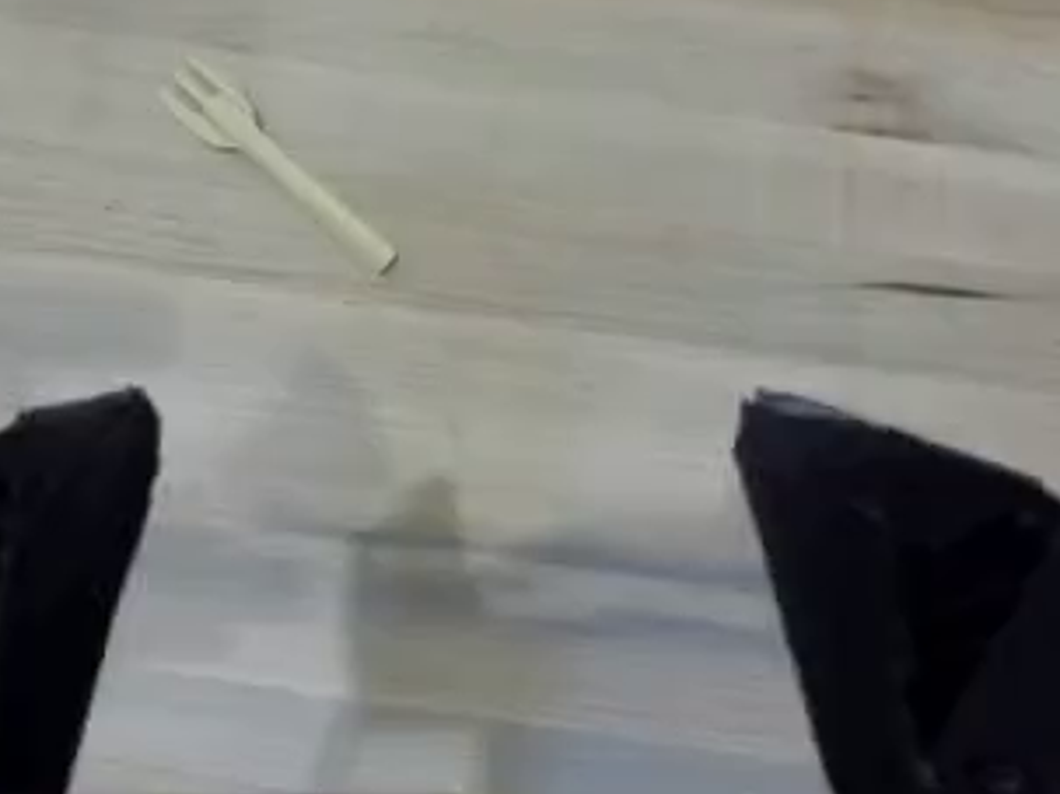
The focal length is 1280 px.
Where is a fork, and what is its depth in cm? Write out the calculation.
Pixel: (204, 99)
Opposite edges: (179, 74), (379, 274)
Size in the image = sqrt((379 - 179)^2 + (274 - 74)^2) = 283 px
Actual size: about 11.2 cm
Distance = focal length * actual size / size in the image = 1280 * 11.2 / 283 = 50.7 cm
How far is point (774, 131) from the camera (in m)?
0.500
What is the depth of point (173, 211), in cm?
49.1
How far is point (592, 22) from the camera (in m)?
0.506
